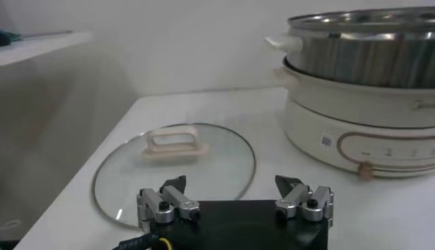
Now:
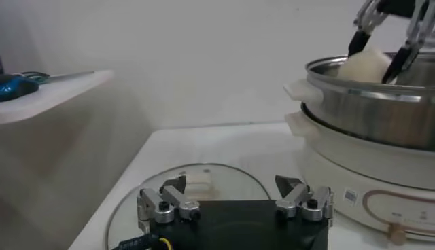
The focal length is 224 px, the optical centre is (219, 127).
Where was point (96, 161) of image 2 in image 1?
[81, 129]
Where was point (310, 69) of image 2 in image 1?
[292, 21]
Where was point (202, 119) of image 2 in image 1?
[188, 84]
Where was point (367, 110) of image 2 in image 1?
[343, 53]
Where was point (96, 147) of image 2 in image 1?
[79, 115]
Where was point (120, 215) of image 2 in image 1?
[107, 169]
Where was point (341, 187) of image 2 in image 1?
[318, 134]
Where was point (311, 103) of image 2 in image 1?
[291, 53]
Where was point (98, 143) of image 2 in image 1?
[81, 111]
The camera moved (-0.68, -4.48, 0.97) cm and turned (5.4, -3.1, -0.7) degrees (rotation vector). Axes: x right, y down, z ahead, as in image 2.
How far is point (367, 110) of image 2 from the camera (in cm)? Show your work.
Same point in image 1: (343, 53)
Lens distortion: small
Corrected for the turn = (343, 53) rotated by (-5.4, 3.1, 0.7) degrees = (357, 75)
Disparity in y = 75 − 110 = -35 px
Pixels from centre = 75 − 127 = -52 px
Depth = (focal length × move down − pixels from centre × move ahead) ÷ disparity = (224 × (-4.48) − (-52) × 0.97) ÷ (-35) = (-1003.52 − (-50.44)) ÷ (-35) = -953.08 ÷ (-35) = 27.2 cm
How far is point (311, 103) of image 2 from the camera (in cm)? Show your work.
Same point in image 1: (291, 53)
Lens distortion: small
Corrected for the turn = (291, 53) rotated by (-5.4, 3.1, 0.7) degrees = (303, 76)
Disparity in y = 76 − 103 = -27 px
Pixels from centre = 76 − 127 = -51 px
Depth = (focal length × move down − pixels from centre × move ahead) ÷ disparity = (224 × (-4.48) − (-51) × 0.97) ÷ (-27) = (-1003.52 − (-49.47)) ÷ (-27) = -954.05 ÷ (-27) = 35.3 cm
